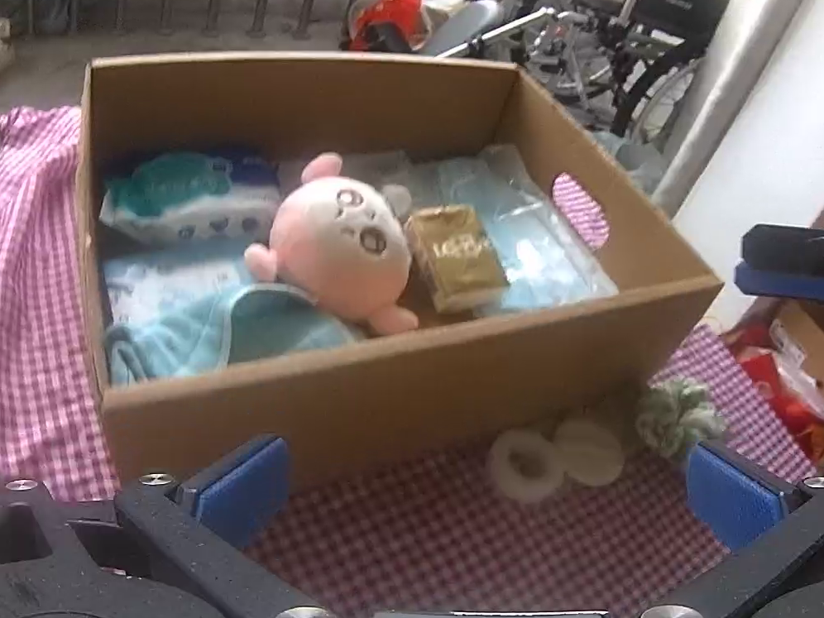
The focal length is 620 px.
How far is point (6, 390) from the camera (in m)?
0.263
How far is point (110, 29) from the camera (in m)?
1.408
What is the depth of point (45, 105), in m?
1.125
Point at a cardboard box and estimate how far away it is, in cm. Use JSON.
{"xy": [405, 399], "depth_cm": 28.6}
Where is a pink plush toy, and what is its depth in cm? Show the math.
Position in the image: (343, 241)
Opposite edges: (280, 205), (403, 293)
Apparent size = √((403 − 280)² + (293 − 205)²) = 151 px
Physical size ≈ 9.4 cm
Depth = focal length × physical size ÷ apparent size = 620 × 9.4 ÷ 151 = 38.6 cm
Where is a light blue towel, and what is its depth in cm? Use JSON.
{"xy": [223, 332], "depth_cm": 31.0}
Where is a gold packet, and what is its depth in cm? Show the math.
Position in the image: (455, 258)
Opposite edges: (418, 272), (492, 243)
Apparent size = √((492 − 418)² + (272 − 243)²) = 79 px
Physical size ≈ 5.6 cm
Depth = focal length × physical size ÷ apparent size = 620 × 5.6 ÷ 79 = 43.9 cm
